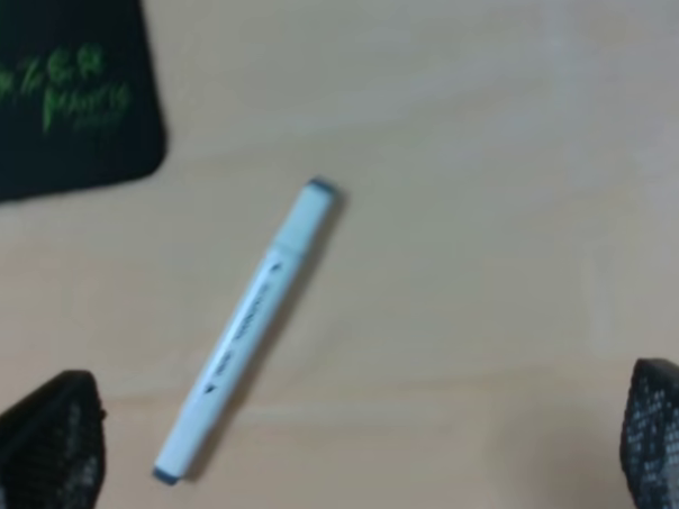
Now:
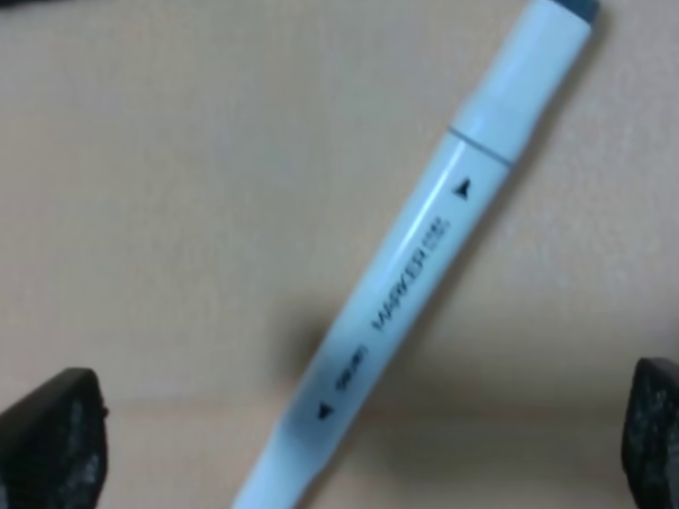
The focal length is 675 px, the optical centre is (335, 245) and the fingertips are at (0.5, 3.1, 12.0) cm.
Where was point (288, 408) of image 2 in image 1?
[192, 391]
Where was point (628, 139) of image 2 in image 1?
[366, 250]
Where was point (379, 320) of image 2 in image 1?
[240, 335]
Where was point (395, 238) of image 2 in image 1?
[245, 297]
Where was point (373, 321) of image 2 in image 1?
[237, 336]
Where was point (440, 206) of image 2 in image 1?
[267, 277]
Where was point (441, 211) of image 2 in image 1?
[267, 279]
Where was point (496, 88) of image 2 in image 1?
[290, 223]
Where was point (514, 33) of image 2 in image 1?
[297, 201]
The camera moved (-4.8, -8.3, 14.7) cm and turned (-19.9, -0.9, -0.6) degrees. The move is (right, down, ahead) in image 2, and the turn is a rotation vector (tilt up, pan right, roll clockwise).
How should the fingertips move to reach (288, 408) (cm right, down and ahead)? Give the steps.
In image 1: (192, 391)
Lens distortion: small
Without the rotation = (192, 391) rotated by (19.9, 0.9, 0.6) degrees = (205, 152)
Parallax in y = 152 - 408 = -256 px
Pixels from centre = 152 - 245 = -93 px
Depth = (focal length * move down - pixels from centre * move ahead) / parallax = (675 * (-8.3) - (-93) * 14.7) / (-256) = (-5602.5 - (-1367.1)) / (-256) = -4235.4 / (-256) = 16.5 cm
Right of the camera = (x - centre x) * depth / focal length = (288 - 335) * 16.5 / 675 = -1.1 cm
Down from the camera = (y - centre y) * depth / focal length = (408 - 245) * 16.5 / 675 = 4.0 cm
From the fingertips = (right, down, depth) - fingertips = (-1.1, 4.0, 16.5) - (0.5, 3.1, 12.0) = (-1.6, 0.9, 4.5) cm
Would the fingertips close on that exact spot? no
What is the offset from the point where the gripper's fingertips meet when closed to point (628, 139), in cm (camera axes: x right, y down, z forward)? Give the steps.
In image 1: (366, 250)
Lens distortion: small
Without the rotation = (366, 250) rotated by (19.9, 0.9, 0.6) degrees = (380, 7)
Parallax in x = 380 - 628 = -248 px
Pixels from centre = 380 - 335 = 45 px
Depth = (focal length * move right - pixels from centre * move ahead) / parallax = (675 * (-4.8) - 45 * 14.7) / (-248) = (-3240 - 661.5) / (-248) = -3901.5 / (-248) = 15.7 cm
Right of the camera = (x - centre x) * depth / focal length = (628 - 335) * 15.7 / 675 = 6.8 cm
Down from the camera = (y - centre y) * depth / focal length = (139 - 245) * 15.7 / 675 = -2.5 cm
From the fingertips = (right, down, depth) - fingertips = (6.8, -2.5, 15.7) - (0.5, 3.1, 12.0) = (6.3, -5.6, 3.7) cm
Would the fingertips close on that exact spot? no
